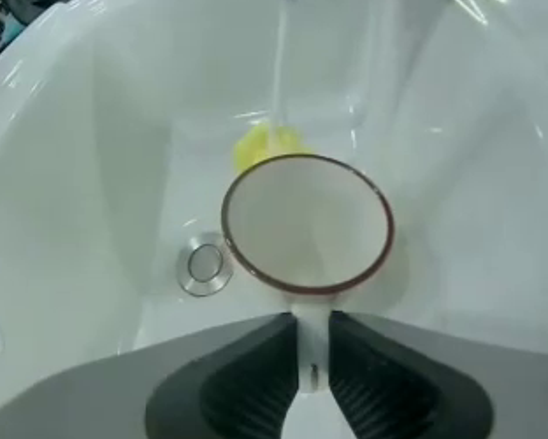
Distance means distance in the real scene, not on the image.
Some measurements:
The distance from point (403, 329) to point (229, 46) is 25.8 centimeters.
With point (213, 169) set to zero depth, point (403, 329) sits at -18.3 centimeters.
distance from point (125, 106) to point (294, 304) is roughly 25.8 centimeters
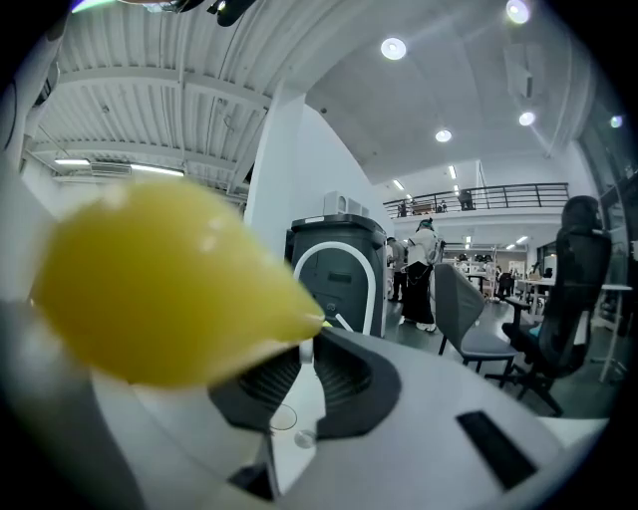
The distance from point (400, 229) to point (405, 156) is 269.1 centimeters.
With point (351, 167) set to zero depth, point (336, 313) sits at -198.2 centimeters.
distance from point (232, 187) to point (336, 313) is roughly 340.9 centimeters
